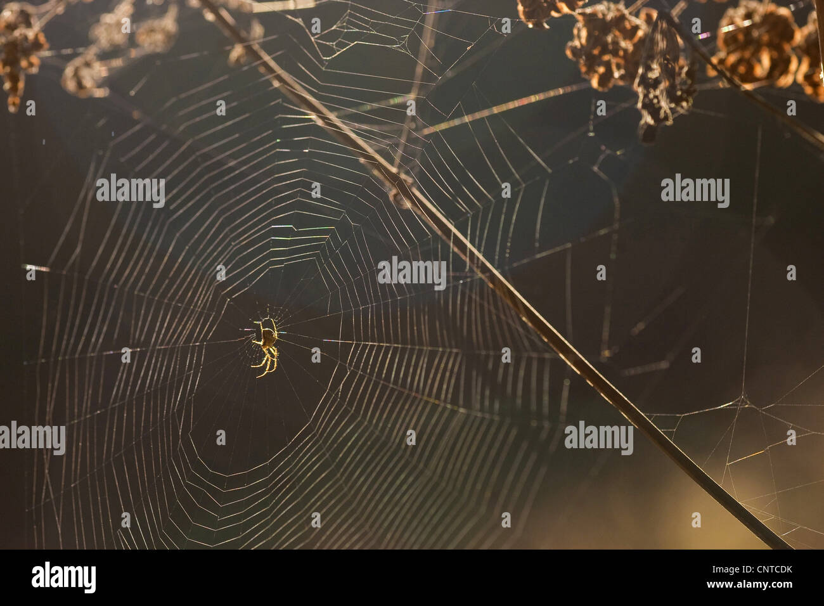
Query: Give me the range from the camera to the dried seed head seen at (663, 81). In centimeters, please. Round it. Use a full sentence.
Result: From the viewpoint of this photo, the dried seed head seen at (663, 81) is 19 centimeters away.
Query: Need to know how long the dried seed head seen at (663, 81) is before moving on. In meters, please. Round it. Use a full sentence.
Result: The physical length of the dried seed head seen at (663, 81) comes to roughly 0.03 meters.
